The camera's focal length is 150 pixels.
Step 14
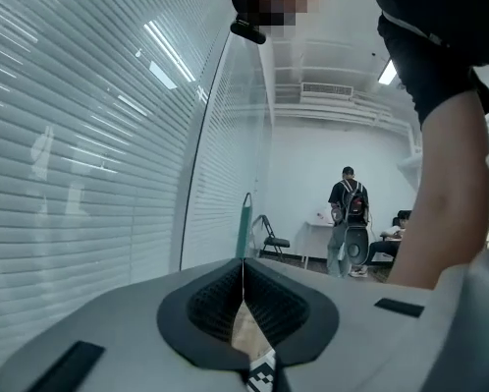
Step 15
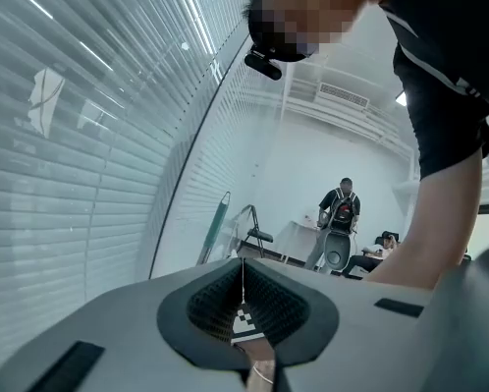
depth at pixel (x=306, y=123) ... 2.64 m
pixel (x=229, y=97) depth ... 0.45 m
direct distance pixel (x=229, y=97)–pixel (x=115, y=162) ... 0.42 m
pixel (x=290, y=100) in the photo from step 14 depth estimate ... 2.53 m
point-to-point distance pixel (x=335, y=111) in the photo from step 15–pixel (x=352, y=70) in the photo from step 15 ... 0.80 m
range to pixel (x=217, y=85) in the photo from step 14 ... 0.53 m
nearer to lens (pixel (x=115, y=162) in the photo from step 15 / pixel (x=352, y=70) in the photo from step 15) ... Pixel (x=115, y=162) in the photo from step 15
